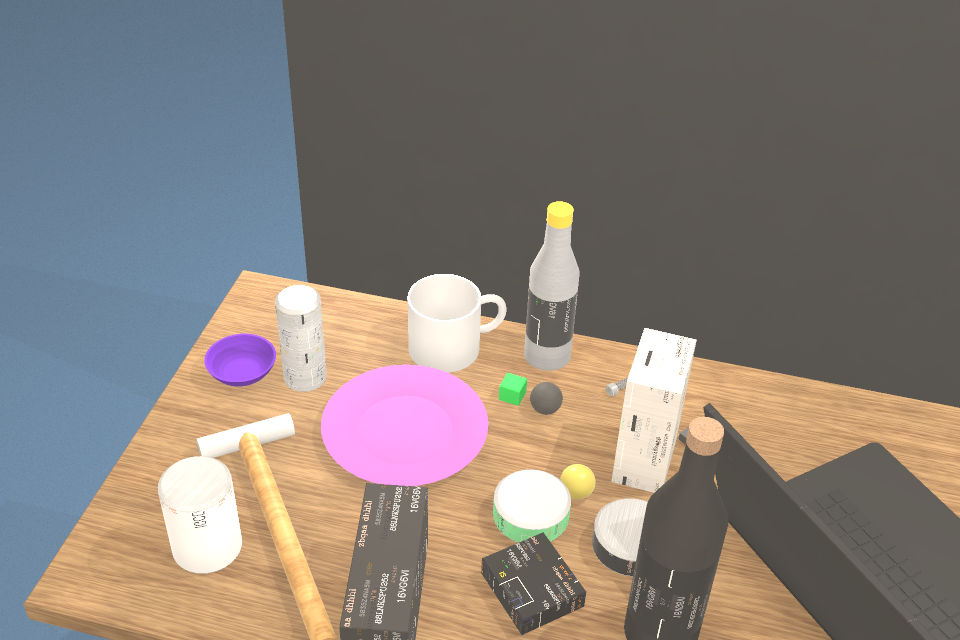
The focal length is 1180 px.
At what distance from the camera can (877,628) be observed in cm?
106.2

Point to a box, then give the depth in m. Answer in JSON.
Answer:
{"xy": [533, 583], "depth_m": 1.217}

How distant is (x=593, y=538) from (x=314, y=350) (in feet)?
1.32

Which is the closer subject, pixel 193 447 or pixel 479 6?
pixel 193 447

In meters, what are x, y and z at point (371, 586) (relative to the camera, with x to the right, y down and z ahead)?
(-0.104, 0.256, 1.131)

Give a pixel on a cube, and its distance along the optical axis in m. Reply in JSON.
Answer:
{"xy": [512, 389], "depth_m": 1.432}

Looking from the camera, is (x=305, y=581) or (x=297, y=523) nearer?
(x=305, y=581)

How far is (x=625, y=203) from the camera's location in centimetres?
168.5

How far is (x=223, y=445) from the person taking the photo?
135.7 centimetres

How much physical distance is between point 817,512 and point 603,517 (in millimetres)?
247

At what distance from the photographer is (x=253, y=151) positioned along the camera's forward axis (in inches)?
122.02

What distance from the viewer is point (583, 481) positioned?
4.308 ft

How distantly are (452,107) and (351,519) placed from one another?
634mm

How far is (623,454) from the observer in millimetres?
1324

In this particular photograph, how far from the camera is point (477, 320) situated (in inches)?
57.65

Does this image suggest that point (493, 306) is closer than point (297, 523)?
No

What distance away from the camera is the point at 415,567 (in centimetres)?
114.9

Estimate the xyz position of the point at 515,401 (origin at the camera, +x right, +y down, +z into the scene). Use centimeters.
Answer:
(4.3, 10.0, 144.2)

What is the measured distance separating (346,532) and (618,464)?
31.4 cm
